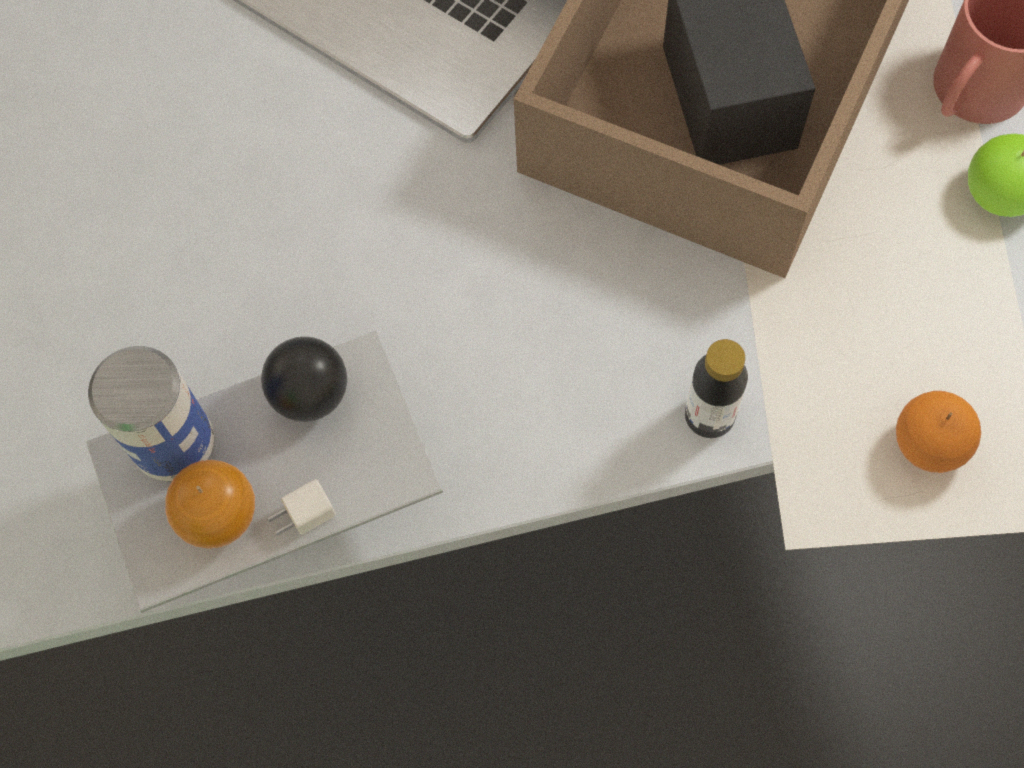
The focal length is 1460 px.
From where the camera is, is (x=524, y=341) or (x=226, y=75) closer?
(x=524, y=341)

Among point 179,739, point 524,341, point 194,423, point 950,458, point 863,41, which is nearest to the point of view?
point 194,423

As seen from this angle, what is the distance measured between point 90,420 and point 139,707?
738 millimetres

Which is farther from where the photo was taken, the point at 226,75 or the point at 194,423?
the point at 226,75

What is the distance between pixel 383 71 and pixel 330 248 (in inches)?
7.22

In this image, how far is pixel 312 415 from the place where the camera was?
3.669 feet

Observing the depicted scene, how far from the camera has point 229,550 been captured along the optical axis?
1119 millimetres

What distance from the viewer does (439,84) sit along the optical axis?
1.35 metres

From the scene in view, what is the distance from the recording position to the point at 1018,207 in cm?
125.1

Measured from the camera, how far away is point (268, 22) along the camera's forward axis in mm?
1394

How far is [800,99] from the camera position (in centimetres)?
124.1

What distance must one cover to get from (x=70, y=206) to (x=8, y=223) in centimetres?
5.7

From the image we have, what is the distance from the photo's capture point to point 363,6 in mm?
1383

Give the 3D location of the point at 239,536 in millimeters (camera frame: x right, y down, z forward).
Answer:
(-205, 115, 1097)

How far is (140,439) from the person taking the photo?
104.8 cm

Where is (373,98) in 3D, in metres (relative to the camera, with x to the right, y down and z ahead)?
(-0.129, -0.266, 1.358)

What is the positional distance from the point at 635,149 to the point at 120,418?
1.533ft
